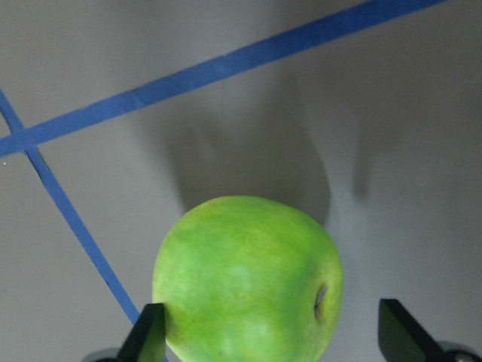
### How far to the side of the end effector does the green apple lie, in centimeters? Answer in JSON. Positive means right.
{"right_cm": -1.0}

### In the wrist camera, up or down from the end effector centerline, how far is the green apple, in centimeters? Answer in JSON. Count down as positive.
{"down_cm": -2.4}

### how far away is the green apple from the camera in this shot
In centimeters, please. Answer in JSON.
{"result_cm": 13.4}

